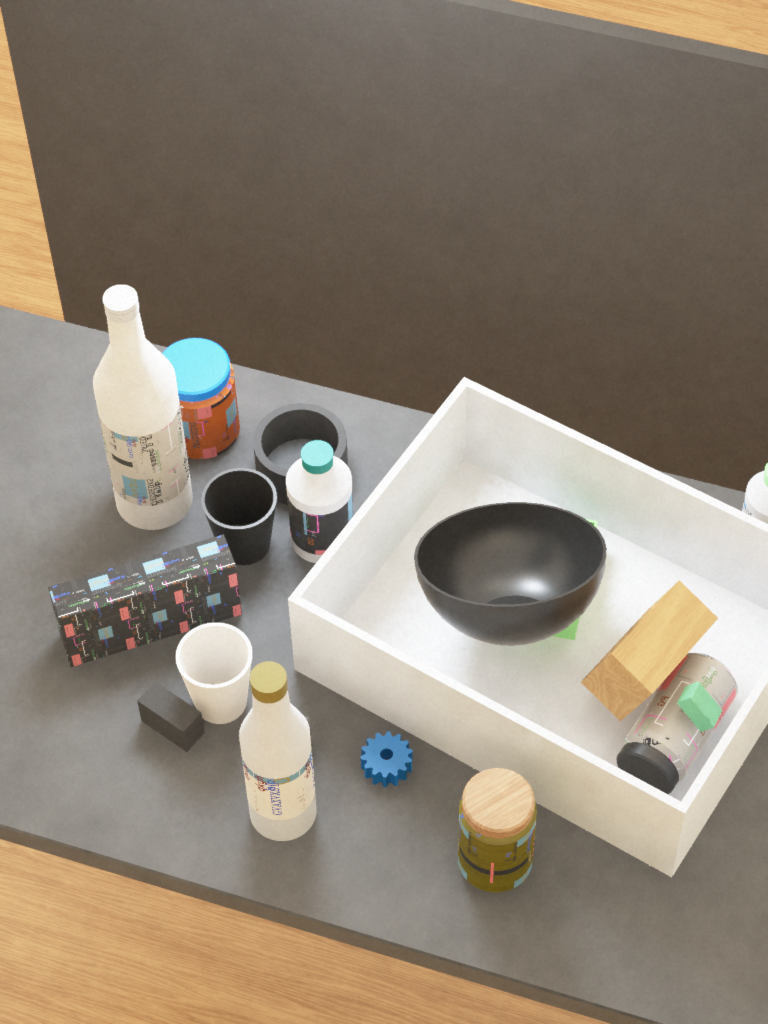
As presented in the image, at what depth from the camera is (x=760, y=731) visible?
2.006m

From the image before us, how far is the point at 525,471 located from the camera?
215.4cm

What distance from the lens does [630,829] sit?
191.3 centimetres

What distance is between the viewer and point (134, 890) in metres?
2.881

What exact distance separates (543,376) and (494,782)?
941 mm

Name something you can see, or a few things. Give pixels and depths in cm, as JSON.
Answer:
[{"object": "bottle", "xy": [277, 758], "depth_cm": 184.4}, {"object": "block", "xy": [171, 716], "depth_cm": 199.3}]

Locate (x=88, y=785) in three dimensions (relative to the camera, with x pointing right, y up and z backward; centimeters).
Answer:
(-26.8, -24.8, -199.6)

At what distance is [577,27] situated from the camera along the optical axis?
2247mm

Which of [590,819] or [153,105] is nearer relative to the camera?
[590,819]

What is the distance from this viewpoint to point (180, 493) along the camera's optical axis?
84.10 inches

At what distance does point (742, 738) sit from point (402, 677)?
11.92 inches

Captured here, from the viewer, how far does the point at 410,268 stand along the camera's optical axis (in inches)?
103.45

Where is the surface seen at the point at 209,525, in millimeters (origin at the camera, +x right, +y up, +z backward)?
(-171, -13, -2161)

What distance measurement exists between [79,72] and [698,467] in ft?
2.937

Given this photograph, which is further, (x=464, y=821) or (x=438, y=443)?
(x=438, y=443)

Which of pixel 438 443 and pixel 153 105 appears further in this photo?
pixel 153 105

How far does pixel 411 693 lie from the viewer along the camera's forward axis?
6.439 feet

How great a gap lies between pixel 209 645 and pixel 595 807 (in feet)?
1.252
